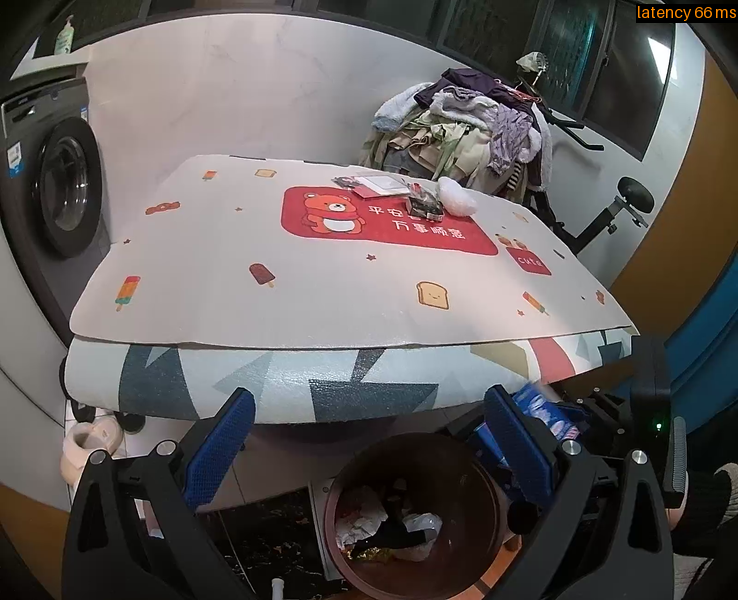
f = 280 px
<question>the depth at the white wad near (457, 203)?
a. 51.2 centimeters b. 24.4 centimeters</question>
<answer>a. 51.2 centimeters</answer>
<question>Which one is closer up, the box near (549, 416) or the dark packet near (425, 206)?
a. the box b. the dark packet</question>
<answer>a. the box</answer>
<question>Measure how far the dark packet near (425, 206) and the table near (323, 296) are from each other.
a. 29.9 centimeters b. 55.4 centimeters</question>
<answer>a. 29.9 centimeters</answer>
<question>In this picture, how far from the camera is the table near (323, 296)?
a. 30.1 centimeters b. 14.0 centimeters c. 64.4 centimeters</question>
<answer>a. 30.1 centimeters</answer>
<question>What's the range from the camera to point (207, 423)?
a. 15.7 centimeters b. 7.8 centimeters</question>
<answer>b. 7.8 centimeters</answer>
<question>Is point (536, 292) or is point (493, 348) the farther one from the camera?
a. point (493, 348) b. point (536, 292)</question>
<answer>b. point (536, 292)</answer>
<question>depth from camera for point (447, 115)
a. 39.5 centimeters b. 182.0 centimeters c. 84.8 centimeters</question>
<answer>c. 84.8 centimeters</answer>
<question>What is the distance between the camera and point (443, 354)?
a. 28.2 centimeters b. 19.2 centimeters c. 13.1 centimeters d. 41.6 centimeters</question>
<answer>a. 28.2 centimeters</answer>
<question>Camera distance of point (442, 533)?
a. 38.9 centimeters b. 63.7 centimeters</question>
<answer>a. 38.9 centimeters</answer>
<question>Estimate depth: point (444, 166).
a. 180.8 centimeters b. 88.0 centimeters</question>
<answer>b. 88.0 centimeters</answer>
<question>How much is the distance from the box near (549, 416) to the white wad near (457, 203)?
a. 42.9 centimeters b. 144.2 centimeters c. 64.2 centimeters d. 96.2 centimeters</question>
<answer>a. 42.9 centimeters</answer>
